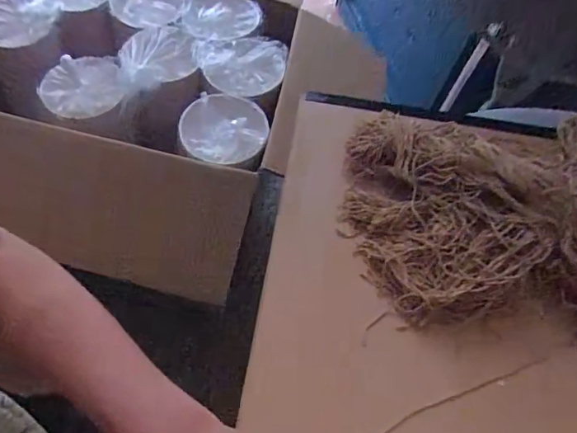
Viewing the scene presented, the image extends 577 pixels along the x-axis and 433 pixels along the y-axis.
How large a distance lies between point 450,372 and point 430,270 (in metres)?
0.10

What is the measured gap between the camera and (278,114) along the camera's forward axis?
0.85 meters

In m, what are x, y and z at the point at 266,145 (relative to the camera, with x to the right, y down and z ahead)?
(-0.044, -0.128, 0.827)

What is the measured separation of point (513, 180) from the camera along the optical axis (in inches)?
20.17

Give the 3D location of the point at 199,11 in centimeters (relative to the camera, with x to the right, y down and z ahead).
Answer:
(-20.2, -45.7, 100.1)

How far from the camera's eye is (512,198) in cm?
50.7

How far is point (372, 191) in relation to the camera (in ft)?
1.80

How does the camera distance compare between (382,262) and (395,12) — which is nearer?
(382,262)

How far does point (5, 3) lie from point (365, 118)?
0.81 meters

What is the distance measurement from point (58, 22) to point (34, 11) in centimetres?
6.7

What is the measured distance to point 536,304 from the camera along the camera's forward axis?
1.579 feet

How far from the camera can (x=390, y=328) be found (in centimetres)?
48.0

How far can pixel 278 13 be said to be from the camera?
3.399ft

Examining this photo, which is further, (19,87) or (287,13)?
(287,13)

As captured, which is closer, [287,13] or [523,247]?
[523,247]

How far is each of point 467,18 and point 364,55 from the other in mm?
631

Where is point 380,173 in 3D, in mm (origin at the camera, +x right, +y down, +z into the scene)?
(102, -51, 557)

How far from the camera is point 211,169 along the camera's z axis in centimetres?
79.5

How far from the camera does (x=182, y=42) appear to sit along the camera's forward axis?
3.100ft

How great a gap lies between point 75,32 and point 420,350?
0.88m

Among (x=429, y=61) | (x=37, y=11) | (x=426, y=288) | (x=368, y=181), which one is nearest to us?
(x=426, y=288)

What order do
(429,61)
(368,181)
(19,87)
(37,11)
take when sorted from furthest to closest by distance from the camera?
(429,61)
(37,11)
(19,87)
(368,181)

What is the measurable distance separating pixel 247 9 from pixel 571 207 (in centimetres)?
78.7
